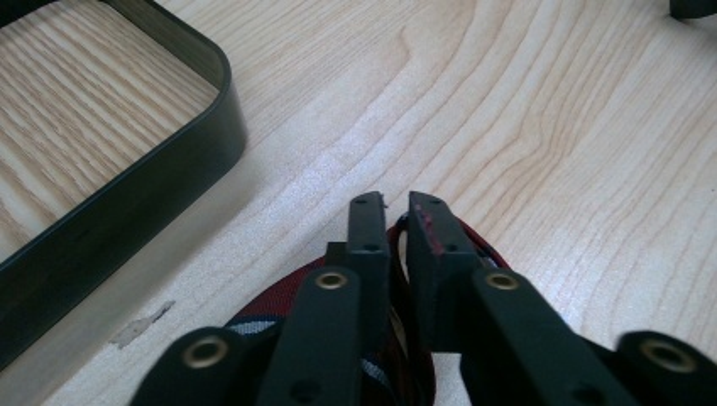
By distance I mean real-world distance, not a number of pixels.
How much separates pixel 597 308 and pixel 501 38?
0.372 ft

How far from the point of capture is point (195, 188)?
11.3 cm

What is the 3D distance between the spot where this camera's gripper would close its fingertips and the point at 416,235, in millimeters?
27

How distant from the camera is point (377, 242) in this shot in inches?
2.99

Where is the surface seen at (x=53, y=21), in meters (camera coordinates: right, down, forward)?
(-0.109, -0.065, 0.131)

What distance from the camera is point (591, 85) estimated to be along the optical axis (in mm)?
149

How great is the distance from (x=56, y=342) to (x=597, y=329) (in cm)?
15.5

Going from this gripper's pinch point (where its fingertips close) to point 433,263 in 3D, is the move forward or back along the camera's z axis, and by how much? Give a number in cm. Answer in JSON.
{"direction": "back", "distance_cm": 3.9}

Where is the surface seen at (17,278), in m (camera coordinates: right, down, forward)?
(-0.074, 0.017, 0.080)

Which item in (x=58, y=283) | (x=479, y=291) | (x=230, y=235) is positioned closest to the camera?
(x=479, y=291)

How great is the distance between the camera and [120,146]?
0.374 ft

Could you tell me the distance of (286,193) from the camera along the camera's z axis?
4.76 inches

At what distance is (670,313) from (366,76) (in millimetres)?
129

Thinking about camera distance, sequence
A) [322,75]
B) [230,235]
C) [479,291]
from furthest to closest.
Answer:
[322,75] > [230,235] > [479,291]

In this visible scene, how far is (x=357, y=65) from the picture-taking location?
0.474 feet

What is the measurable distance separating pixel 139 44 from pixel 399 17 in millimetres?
103

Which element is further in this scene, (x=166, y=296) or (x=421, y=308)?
(x=166, y=296)

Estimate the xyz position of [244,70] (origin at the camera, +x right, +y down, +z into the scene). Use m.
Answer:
(-0.043, -0.051, 0.140)

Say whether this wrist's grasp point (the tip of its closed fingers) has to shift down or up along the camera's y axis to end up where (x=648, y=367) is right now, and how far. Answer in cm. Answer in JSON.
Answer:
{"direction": "down", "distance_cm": 1.6}

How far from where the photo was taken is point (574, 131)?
0.456ft

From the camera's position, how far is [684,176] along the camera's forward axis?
0.13 meters

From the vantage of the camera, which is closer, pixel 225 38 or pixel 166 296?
pixel 166 296

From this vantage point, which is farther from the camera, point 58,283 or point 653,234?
point 653,234

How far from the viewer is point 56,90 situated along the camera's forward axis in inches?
4.73

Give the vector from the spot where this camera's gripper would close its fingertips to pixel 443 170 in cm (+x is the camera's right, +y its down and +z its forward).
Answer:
(2.0, -1.8, 1.6)

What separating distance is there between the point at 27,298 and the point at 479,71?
0.526ft

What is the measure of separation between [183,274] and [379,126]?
82mm
